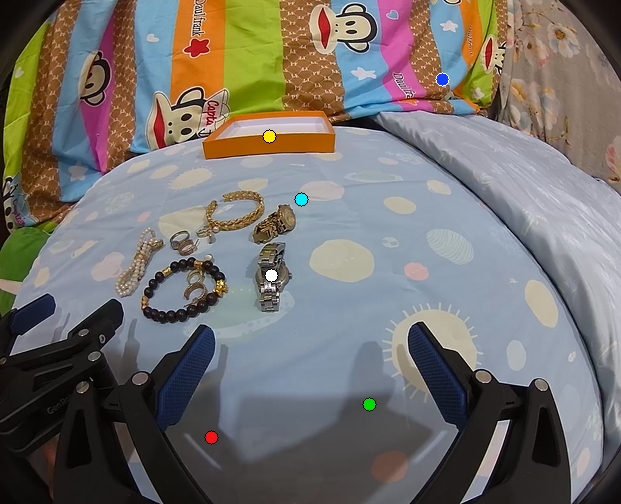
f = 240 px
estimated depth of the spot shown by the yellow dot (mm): 322
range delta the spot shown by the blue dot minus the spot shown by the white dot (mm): 345
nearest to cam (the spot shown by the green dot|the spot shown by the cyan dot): spot shown by the green dot
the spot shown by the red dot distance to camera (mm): 94
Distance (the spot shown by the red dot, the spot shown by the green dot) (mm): 88
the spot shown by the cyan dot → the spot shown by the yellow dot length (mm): 155
